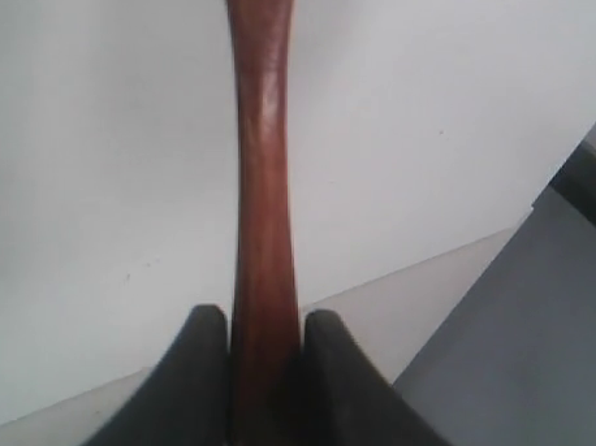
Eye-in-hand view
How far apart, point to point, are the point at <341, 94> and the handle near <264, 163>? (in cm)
28.9 centimetres.

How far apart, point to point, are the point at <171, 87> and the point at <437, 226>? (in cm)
37.2 centimetres.

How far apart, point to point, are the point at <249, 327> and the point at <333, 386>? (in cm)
2.2 centimetres.

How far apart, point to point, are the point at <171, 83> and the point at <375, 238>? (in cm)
29.1 centimetres.

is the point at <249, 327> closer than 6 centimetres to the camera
No.

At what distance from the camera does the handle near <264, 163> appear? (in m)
0.106 metres.

